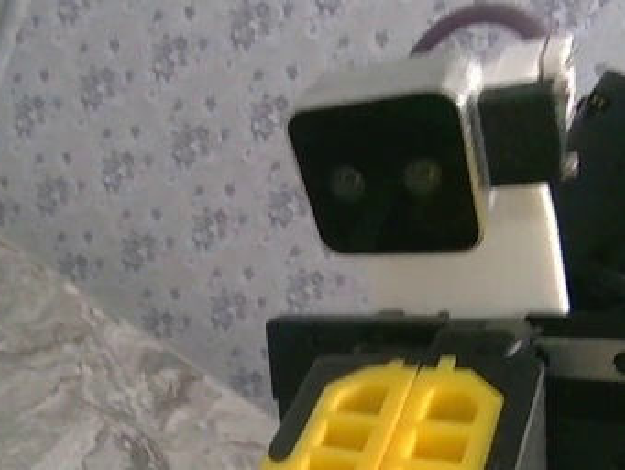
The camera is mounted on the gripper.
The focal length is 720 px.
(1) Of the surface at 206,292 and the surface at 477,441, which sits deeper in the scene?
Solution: The surface at 206,292
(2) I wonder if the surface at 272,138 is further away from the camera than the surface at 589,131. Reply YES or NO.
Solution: YES
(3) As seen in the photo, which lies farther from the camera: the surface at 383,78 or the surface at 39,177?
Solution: The surface at 39,177
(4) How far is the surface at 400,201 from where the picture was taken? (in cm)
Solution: ~17.5 cm
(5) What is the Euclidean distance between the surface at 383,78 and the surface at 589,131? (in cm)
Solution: ~9.8 cm
